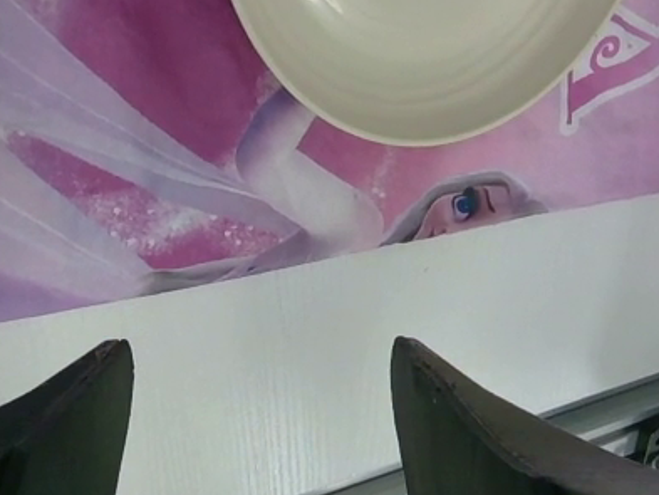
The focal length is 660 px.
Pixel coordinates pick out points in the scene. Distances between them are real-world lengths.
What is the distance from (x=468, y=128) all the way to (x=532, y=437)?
219 millimetres

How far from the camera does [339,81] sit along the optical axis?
0.269 metres

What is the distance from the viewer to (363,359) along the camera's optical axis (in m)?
0.351

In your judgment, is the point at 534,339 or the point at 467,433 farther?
the point at 534,339

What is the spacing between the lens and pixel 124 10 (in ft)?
0.750

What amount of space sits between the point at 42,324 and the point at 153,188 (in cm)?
7.3

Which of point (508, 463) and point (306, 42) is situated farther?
point (306, 42)

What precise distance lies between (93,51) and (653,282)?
374mm

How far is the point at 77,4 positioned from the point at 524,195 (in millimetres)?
237

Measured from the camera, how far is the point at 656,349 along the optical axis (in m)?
0.477

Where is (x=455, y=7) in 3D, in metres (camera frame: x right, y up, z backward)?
(0.053, 0.103, -0.292)

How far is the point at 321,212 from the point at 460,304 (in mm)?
113

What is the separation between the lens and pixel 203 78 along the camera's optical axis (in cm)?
25.0

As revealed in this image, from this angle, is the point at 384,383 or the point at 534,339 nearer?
the point at 384,383

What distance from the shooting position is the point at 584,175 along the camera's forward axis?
368 millimetres

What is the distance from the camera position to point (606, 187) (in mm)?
380

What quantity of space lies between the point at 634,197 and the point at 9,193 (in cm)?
33.4

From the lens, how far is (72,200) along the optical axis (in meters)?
0.244

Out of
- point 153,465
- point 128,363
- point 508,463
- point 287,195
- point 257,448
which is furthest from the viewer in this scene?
point 257,448

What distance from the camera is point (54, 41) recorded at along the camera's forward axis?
221mm

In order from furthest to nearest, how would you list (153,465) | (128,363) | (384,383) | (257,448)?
(384,383) > (257,448) > (153,465) > (128,363)

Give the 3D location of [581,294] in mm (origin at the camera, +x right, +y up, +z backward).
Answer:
(151, -29, -414)

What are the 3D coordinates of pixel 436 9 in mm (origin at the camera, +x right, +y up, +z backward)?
(45, 101, -287)
